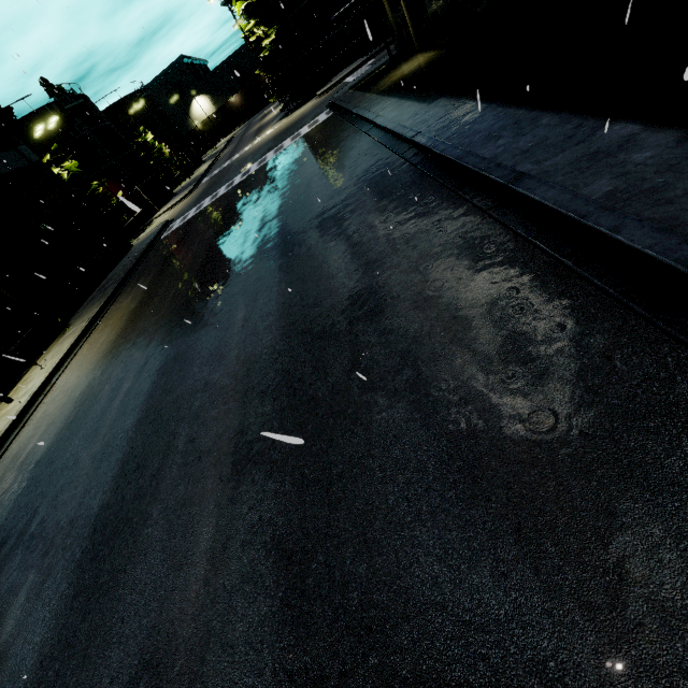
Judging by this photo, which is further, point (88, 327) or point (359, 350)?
point (88, 327)

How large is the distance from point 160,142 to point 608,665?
67896mm

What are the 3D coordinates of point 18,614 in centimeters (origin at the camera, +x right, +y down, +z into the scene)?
(-484, 402, 512)

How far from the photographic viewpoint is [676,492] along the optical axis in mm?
2336

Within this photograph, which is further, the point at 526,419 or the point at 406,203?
the point at 406,203

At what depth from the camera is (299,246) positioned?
29.9ft

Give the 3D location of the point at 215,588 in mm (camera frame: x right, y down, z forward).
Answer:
(-1378, 2623, 3689)

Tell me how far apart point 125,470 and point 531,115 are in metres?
10.0

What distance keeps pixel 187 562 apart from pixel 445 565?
3.13 m

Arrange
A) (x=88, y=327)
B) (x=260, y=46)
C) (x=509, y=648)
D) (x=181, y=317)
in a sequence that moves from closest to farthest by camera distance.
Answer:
(x=509, y=648) < (x=181, y=317) < (x=88, y=327) < (x=260, y=46)

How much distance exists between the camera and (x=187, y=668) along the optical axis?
129 inches

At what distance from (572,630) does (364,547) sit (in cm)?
160

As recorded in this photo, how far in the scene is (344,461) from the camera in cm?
390

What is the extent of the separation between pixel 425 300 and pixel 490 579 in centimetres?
344

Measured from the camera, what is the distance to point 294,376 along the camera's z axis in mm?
5453

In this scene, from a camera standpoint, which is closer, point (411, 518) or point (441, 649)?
point (441, 649)

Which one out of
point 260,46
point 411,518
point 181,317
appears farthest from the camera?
point 260,46

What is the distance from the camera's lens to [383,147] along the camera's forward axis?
11.0 metres

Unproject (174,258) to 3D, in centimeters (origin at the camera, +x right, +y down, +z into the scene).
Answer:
(-833, -420, 1692)

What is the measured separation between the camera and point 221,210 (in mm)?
19016

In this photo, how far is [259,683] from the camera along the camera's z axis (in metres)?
2.88

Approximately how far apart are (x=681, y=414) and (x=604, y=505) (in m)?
0.93

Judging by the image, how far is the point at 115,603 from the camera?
428 cm
